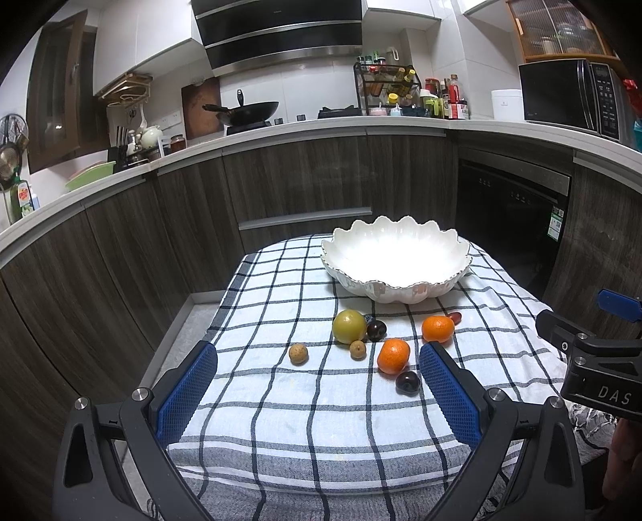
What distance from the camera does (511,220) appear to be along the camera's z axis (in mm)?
602

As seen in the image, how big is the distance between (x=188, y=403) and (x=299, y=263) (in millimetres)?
475

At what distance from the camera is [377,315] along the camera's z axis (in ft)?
1.234

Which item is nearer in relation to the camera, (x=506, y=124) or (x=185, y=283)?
(x=506, y=124)

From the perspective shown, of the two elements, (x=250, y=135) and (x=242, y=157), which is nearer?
(x=250, y=135)

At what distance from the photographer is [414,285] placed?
12.43 inches

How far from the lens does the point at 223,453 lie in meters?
0.197

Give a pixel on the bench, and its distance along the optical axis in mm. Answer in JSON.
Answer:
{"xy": [305, 405], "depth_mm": 252}

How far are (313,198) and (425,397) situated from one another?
0.880 meters

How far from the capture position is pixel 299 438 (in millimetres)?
215

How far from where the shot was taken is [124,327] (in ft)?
2.245

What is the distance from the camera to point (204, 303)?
4.079ft

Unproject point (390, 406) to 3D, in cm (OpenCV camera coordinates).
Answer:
(8.0, 14.8, 23.6)

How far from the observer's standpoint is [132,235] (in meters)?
0.773

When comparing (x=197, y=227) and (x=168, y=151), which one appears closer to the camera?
(x=197, y=227)

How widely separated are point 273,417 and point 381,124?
966mm

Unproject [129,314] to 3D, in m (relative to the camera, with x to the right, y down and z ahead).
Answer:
(-0.710, 0.159, 0.723)

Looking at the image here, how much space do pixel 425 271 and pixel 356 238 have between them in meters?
0.167
